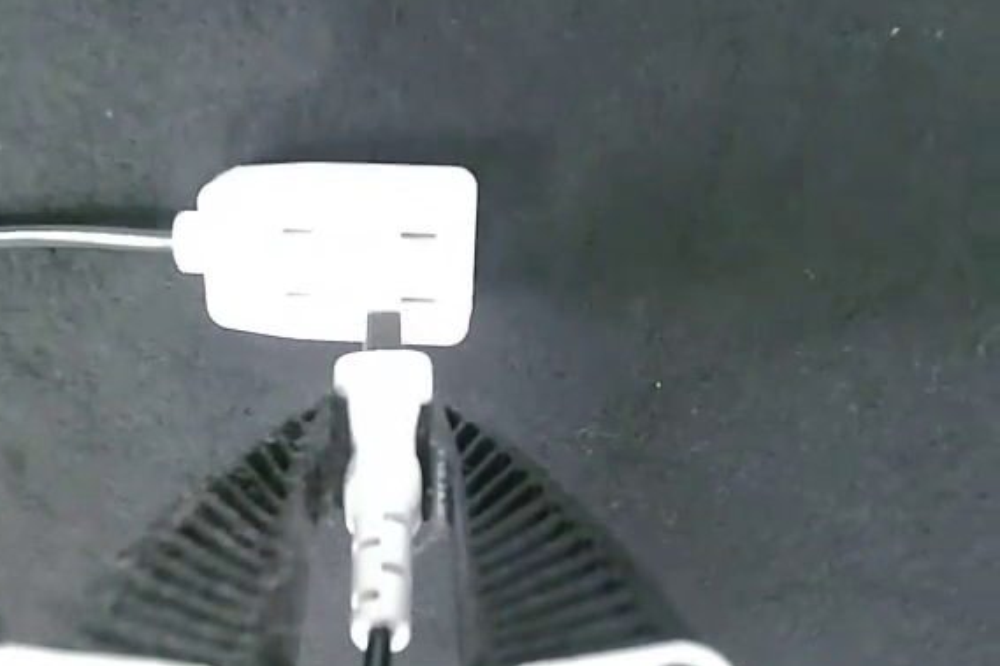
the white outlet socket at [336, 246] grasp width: 3.3 centimetres.
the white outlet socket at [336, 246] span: 5.7 centimetres.
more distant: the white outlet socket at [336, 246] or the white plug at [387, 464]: The white outlet socket.
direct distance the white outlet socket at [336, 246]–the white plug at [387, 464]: 4.4 centimetres.
